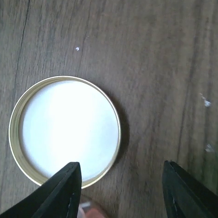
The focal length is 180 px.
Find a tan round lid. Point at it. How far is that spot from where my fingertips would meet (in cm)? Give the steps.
Where the fingertips would meet: at (121, 172), depth ≈ 9.5 cm
Tan round lid: at (65, 130), depth ≈ 14.2 cm
Ahead = object depth - fingertip depth = 14.2 - 9.5 = 4.7 cm
Right of the fingertips ≈ -4.4 cm
Down from the fingertips ≈ -1.6 cm
Distance = sqrt(ahead^2 + right^2 + down^2) = sqrt(4.7^2 + (-4.4)^2 + (-1.6)^2) = 6.6 cm
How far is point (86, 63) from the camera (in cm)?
14.3
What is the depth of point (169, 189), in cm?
8.5
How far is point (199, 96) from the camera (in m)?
0.134
